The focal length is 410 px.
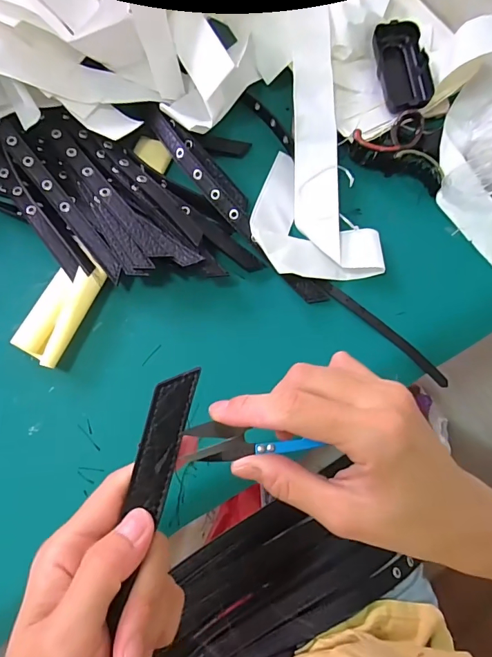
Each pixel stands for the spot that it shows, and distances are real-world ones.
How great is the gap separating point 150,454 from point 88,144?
0.368 metres

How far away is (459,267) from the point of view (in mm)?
442

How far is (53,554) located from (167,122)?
41.2 cm

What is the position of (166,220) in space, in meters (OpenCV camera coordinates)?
(-0.079, -0.107, 0.405)

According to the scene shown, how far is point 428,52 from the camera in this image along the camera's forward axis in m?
0.483

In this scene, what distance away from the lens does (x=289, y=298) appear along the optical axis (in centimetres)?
42.4

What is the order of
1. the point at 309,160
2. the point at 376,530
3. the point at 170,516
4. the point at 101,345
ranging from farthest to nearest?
1. the point at 309,160
2. the point at 101,345
3. the point at 170,516
4. the point at 376,530

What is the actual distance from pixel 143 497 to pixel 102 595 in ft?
0.134

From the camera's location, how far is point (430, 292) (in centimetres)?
43.2

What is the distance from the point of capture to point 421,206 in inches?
18.03

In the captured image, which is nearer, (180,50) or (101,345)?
(101,345)

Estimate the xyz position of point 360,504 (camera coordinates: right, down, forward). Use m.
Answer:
(0.052, 0.080, 0.185)

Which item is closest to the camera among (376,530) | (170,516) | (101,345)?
(376,530)

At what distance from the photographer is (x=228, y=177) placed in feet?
1.467

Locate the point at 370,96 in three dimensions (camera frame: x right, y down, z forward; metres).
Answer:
(0.147, -0.273, 0.481)

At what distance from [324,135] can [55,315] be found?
1.103ft

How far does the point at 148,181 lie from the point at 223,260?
110 millimetres

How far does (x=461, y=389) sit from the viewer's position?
2.980ft

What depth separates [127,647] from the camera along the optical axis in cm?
16.5

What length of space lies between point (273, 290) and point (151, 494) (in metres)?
0.271

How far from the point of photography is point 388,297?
0.429 meters

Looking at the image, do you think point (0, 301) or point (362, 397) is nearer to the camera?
point (362, 397)

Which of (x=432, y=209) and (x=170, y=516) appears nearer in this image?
(x=170, y=516)
